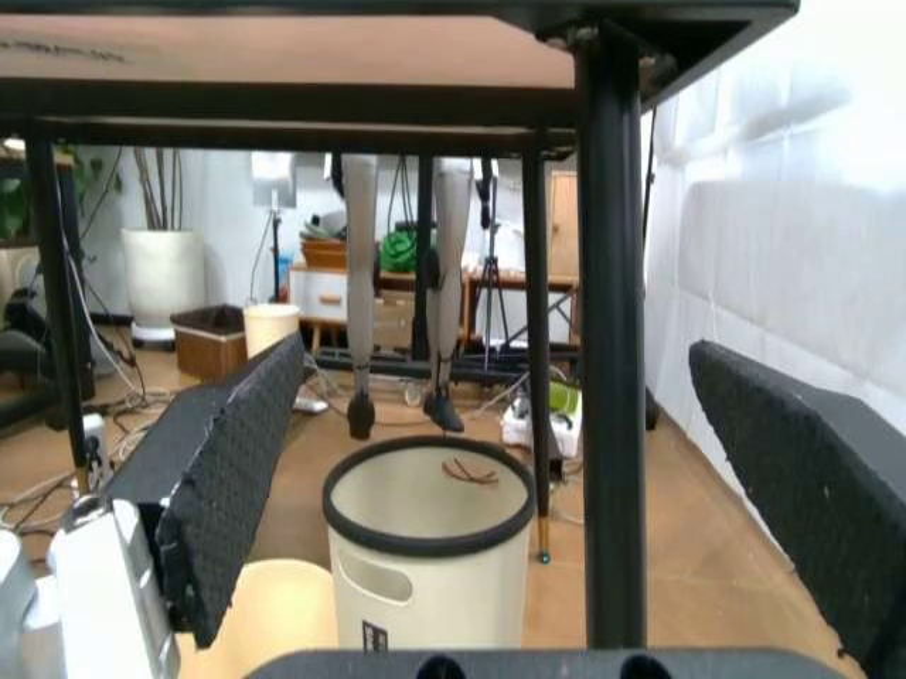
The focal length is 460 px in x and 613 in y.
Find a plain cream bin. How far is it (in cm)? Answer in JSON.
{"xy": [426, 597], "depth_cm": 40.0}
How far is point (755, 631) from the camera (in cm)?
94.5
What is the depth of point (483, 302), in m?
2.359
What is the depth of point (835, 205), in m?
0.934
